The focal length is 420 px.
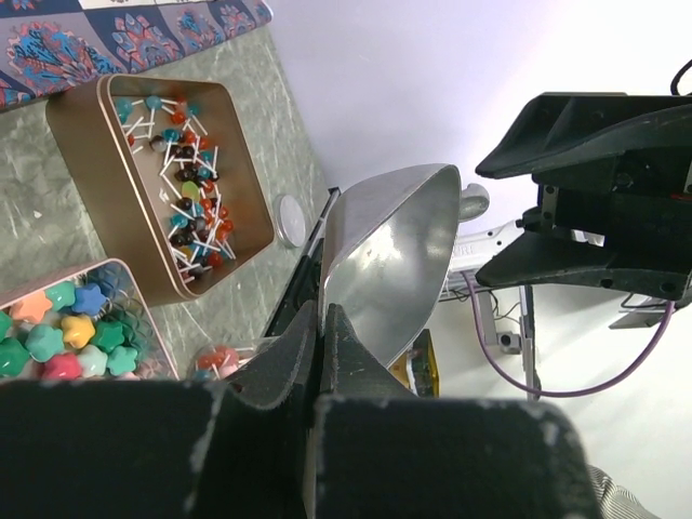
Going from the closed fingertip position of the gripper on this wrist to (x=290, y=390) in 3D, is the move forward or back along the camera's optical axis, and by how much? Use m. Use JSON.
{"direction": "back", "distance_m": 0.076}

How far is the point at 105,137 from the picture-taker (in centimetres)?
30.4

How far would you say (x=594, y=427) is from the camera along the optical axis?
115.6cm

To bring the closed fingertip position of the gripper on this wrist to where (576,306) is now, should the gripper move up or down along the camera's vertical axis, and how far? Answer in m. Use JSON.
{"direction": "down", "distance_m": 0.087}

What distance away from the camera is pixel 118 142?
0.305 metres

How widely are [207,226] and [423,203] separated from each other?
30.8 cm

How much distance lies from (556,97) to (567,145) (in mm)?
50

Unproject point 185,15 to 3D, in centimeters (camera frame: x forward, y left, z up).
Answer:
(50.0, 19.0, 29.4)

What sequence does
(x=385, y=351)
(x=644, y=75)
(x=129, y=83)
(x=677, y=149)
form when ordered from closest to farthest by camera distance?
(x=385, y=351) < (x=677, y=149) < (x=129, y=83) < (x=644, y=75)

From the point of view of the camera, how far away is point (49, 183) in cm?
30.5

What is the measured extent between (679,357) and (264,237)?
107.2cm

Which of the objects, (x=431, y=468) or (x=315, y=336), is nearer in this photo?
(x=431, y=468)

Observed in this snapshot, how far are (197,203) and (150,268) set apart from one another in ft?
0.424

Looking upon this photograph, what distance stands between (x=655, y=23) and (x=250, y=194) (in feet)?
2.299

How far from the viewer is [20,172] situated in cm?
28.7

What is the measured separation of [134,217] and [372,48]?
2.001 feet

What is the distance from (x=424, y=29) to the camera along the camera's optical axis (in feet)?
2.419

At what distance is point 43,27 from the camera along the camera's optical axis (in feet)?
1.057

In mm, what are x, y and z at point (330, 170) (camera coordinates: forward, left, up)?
(918, 31, 199)

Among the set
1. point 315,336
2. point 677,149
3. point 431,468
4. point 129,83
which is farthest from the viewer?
point 129,83

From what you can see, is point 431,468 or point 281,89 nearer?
point 431,468

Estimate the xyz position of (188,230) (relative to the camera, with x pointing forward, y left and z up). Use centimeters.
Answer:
(42.9, 15.8, 3.2)

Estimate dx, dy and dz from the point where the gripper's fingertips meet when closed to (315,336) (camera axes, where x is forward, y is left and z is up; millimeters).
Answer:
(-41, 2, -1)

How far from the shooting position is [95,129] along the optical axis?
0.304 meters

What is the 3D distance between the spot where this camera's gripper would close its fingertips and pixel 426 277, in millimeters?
88

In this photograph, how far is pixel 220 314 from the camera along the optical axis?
1.541ft

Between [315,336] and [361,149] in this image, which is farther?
[361,149]
